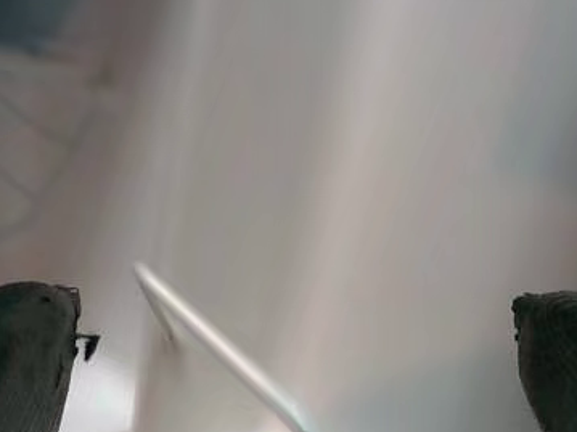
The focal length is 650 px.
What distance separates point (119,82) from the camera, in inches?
About 14.9 in.

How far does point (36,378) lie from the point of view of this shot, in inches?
About 3.0 in.

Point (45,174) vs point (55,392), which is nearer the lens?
Point (55,392).

